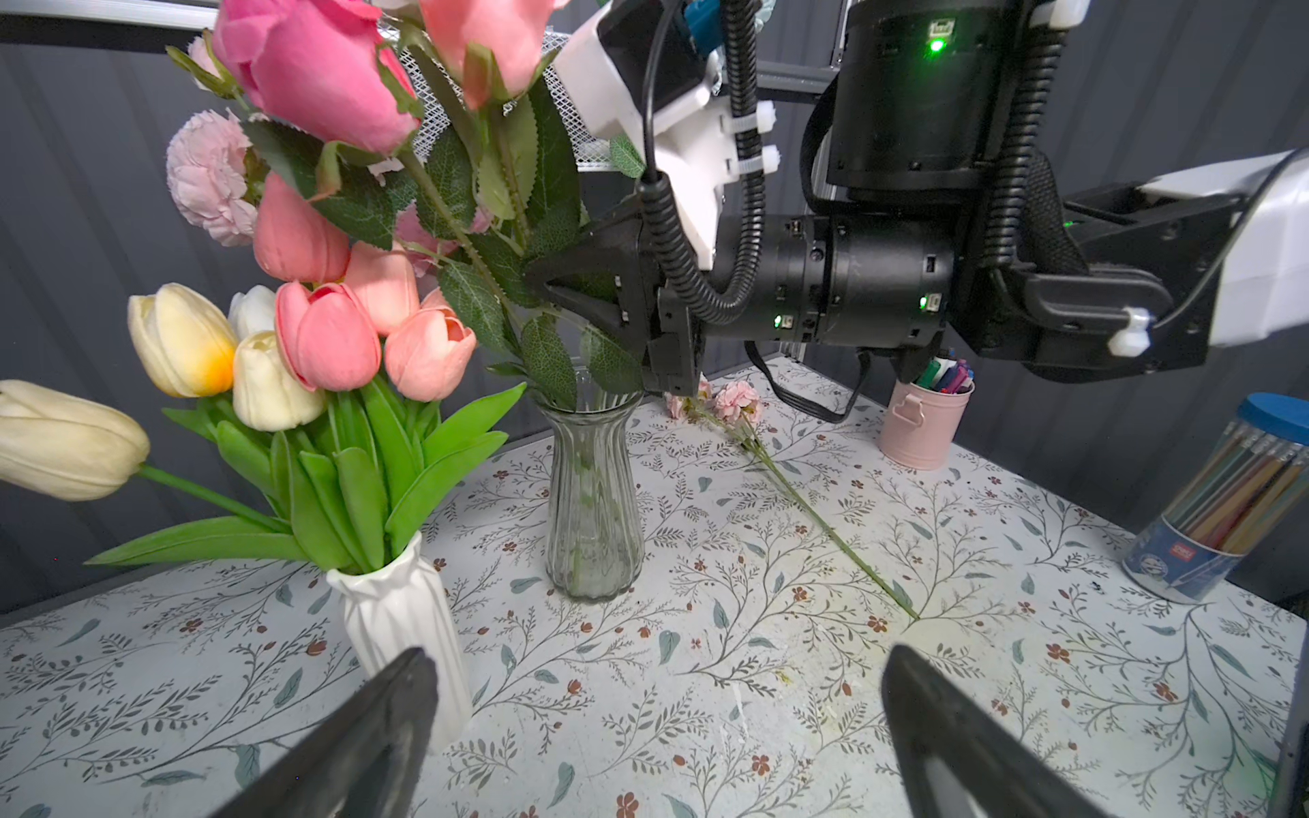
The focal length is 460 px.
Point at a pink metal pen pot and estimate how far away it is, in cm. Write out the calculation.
Pixel: (920, 421)
Edges: (904, 465), (932, 392)
Size in pixels = sqrt((932 - 904)^2 + (465 - 392)^2) = 78 px
Actual size: about 10.8 cm
Distance from the camera = focal length * actual size / size in pixels = 460 * 10.8 / 78 = 63.7 cm
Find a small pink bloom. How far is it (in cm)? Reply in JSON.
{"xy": [206, 148], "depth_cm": 25.9}
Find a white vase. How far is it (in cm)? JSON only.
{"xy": [393, 600], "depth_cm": 27.4}
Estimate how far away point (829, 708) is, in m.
0.385
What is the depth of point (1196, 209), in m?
0.162
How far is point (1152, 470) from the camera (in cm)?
58.4
